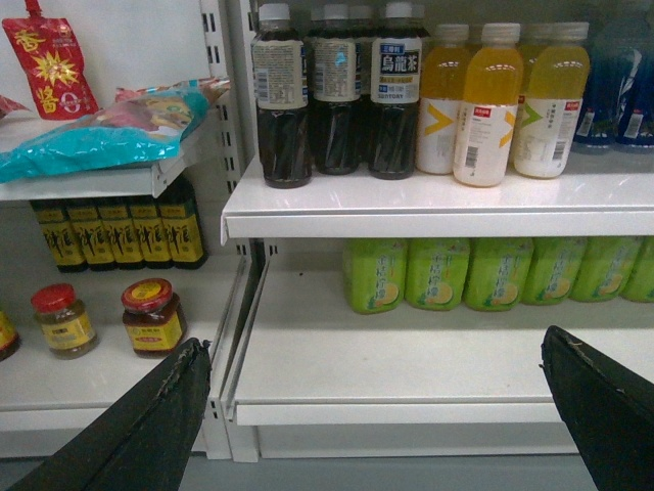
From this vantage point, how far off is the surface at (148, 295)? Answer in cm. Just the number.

60.4

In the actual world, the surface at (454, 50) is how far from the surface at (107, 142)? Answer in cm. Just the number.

41.5

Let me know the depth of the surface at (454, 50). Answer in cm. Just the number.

50.6

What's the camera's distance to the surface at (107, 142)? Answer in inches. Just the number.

16.6

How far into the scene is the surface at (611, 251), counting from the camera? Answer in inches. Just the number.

26.9

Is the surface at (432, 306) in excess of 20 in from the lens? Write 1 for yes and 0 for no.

1

